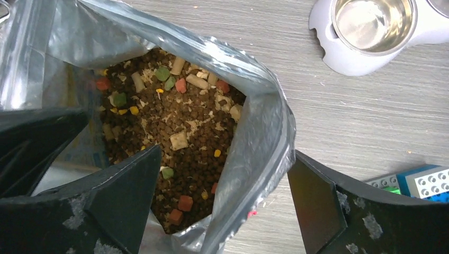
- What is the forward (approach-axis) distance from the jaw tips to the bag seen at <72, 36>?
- 7.2 centimeters.
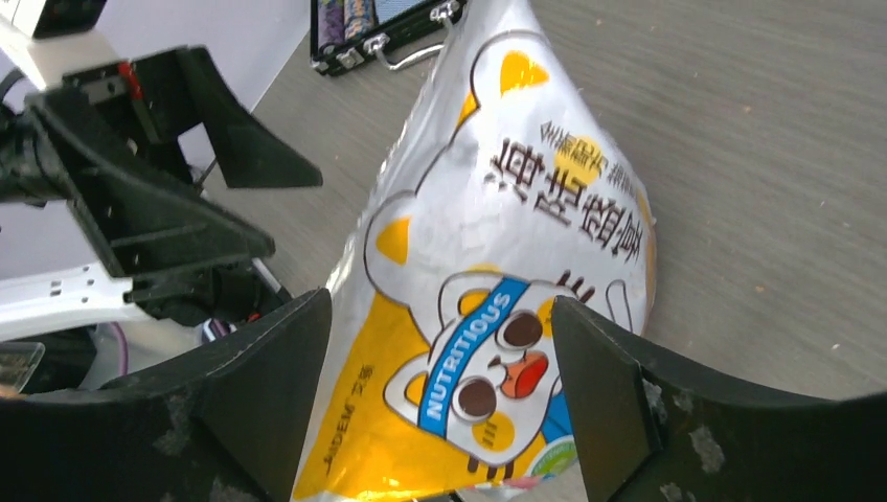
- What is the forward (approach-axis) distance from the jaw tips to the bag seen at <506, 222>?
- 6.6 centimeters.
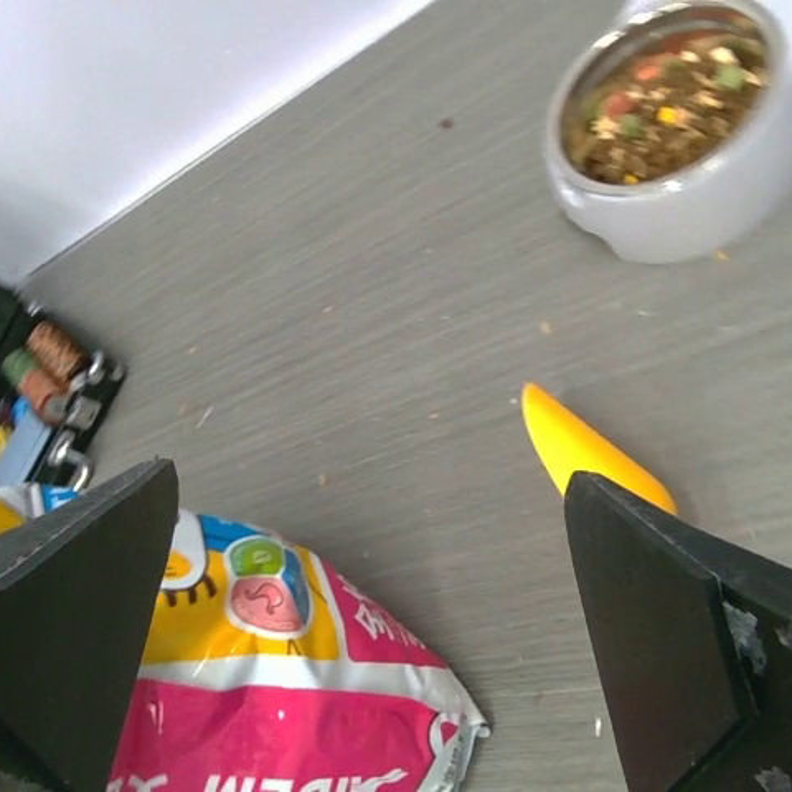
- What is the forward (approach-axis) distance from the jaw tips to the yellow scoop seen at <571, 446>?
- 13.1 centimeters.
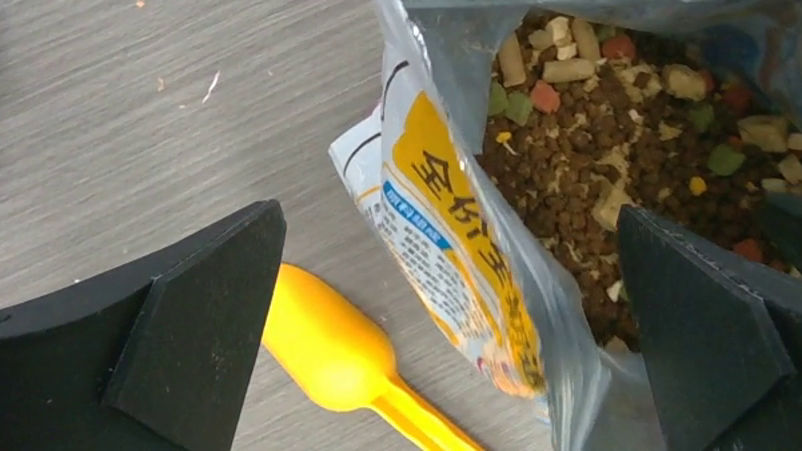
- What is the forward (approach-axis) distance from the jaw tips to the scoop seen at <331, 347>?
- 5.3 centimeters.
